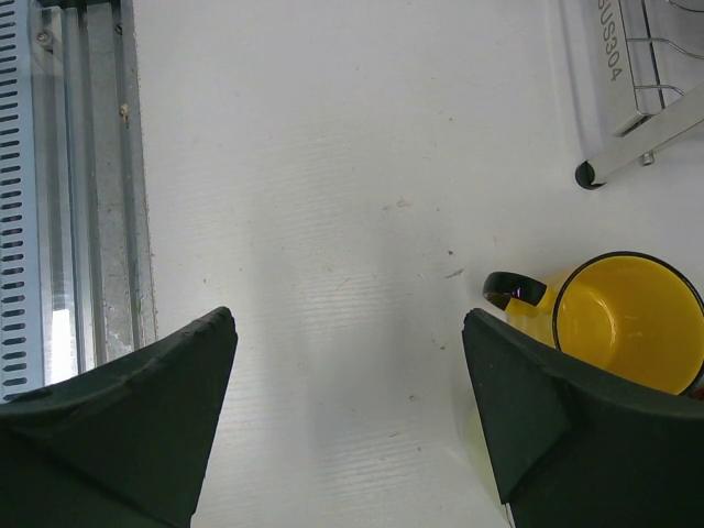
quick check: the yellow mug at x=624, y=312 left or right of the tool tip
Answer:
right
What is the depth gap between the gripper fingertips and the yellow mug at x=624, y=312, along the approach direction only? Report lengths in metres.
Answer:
0.085
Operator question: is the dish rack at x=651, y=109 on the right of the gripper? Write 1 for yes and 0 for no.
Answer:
1
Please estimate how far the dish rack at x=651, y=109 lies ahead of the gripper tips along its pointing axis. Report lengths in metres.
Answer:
0.169
